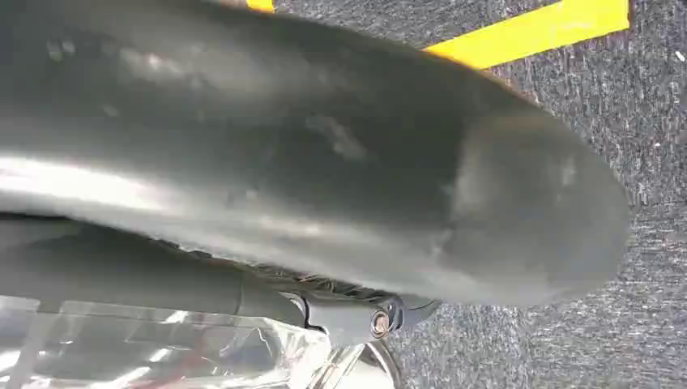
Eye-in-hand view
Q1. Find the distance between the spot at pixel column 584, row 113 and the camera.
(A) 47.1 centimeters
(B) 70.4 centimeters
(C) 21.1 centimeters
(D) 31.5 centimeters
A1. (A)

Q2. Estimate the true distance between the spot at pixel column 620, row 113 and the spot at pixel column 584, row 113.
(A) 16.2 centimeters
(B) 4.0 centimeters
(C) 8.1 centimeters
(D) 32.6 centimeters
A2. (B)

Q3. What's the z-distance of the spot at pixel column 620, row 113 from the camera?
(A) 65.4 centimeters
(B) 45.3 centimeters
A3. (B)

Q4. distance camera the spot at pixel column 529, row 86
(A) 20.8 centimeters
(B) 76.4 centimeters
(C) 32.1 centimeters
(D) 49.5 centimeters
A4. (D)

